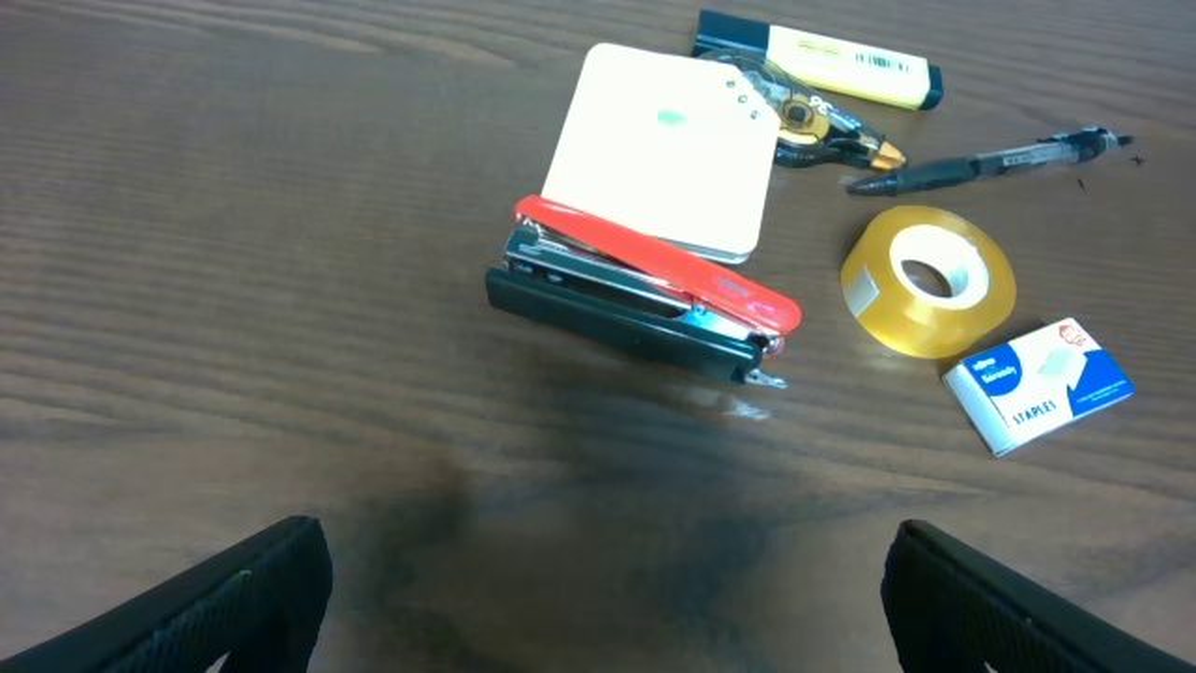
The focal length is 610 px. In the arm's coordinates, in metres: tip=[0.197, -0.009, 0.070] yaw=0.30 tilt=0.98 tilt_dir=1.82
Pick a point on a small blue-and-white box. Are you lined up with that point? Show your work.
Small blue-and-white box: pixel (1043, 380)
Going straight down, the gripper lands at: (574, 610)
Gap right in the image ≈ 0.150 m
Gap up in the image ≈ 0.070 m
Image right, in the arm's axes = (cos(yaw), sin(yaw)) = (cos(0.30), sin(0.30)) = (0.955, 0.296)
Image up, in the arm's axes = (-sin(yaw), cos(yaw)) = (-0.296, 0.955)
Move = gap right · image right + gap up · image up = 0.150 · (0.955, 0.296) + 0.070 · (-0.296, 0.955) = (0.123, 0.111) m
Goal = tip + move = (0.197, -0.009) + (0.123, 0.111) = (0.320, 0.102) m
Length of the move = √(0.123² + 0.111²) = 0.166 m
Lined up (within 0.02 m)? 0.166 ≥ 0.02, so no
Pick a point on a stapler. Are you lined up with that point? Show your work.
Stapler: pixel (591, 279)
Going straight down, the gripper lands at: (574, 610)
Gap right in the image ≈ 0.002 m
Gap up in the image ≈ 0.097 m
Image right, in the arm's axes = (cos(yaw), sin(yaw)) = (cos(0.30), sin(0.30)) = (0.955, 0.296)
Image up, in the arm's axes = (-sin(yaw), cos(yaw)) = (-0.296, 0.955)
Move = gap right · image right + gap up · image up = 0.002 · (0.955, 0.296) + 0.097 · (-0.296, 0.955) = (-0.027, 0.093) m
Goal = tip + move = (0.197, -0.009) + (-0.027, 0.093) = (0.170, 0.084) m
Length of the move = √((-0.027)² + 0.093²) = 0.097 m
Lined up (within 0.02 m)? 0.097 ≥ 0.02, so no
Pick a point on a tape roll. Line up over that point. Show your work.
Tape roll: pixel (927, 326)
Going straight down, the gripper lands at: (574, 610)
Gap right in the image ≈ 0.115 m
Gap up in the image ≈ 0.088 m
Image right, in the arm's axes = (cos(yaw), sin(yaw)) = (cos(0.30), sin(0.30)) = (0.955, 0.296)
Image up, in the arm's axes = (-sin(yaw), cos(yaw)) = (-0.296, 0.955)
Move = gap right · image right + gap up · image up = 0.115 · (0.955, 0.296) + 0.088 · (-0.296, 0.955) = (0.084, 0.118) m
Goal = tip + move = (0.197, -0.009) + (0.084, 0.118) = (0.281, 0.109) m
Length of the move = √(0.084² + 0.118²) = 0.145 m
Lined up already (within 0.02 m)? 0.145 ≥ 0.02, so no
